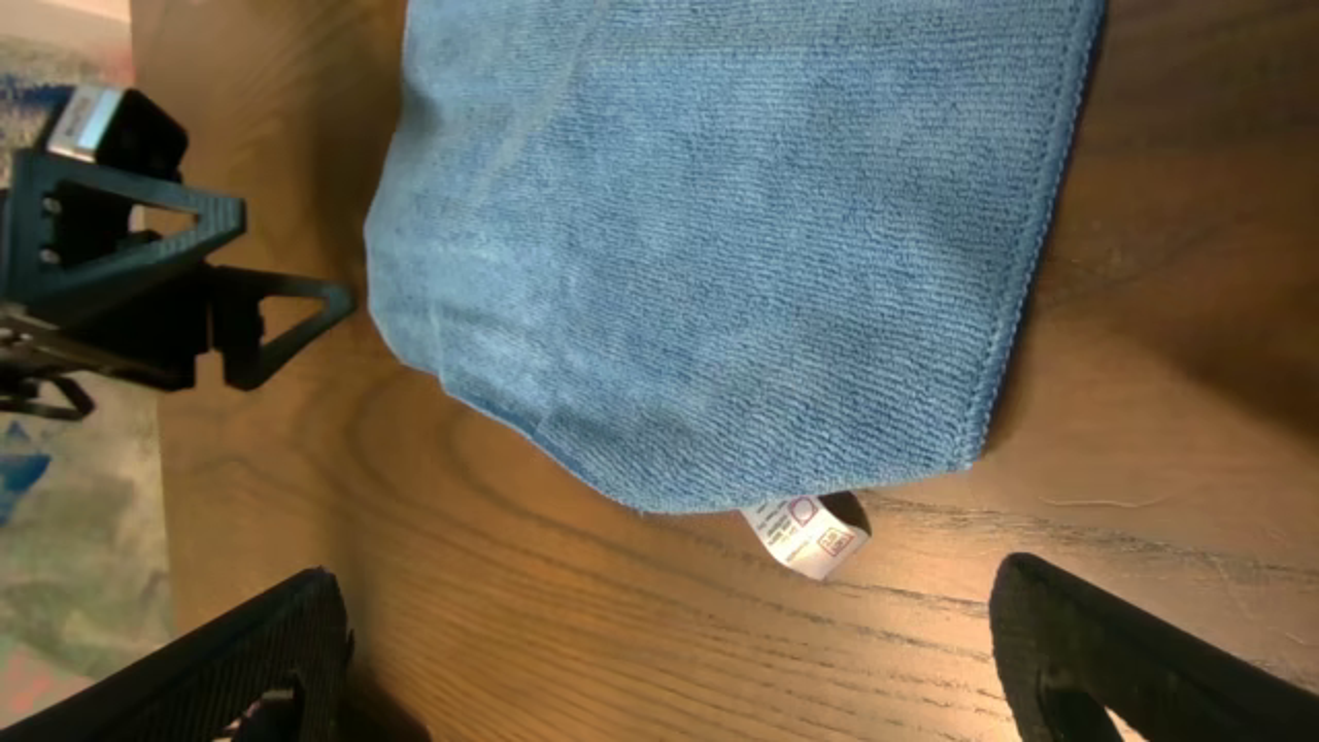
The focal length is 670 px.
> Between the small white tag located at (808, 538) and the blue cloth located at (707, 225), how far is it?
About 3.7 inches.
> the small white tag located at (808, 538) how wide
About 1.0 inches.
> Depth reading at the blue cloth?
About 7.9 inches.
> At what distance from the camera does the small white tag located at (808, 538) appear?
About 6.8 inches.
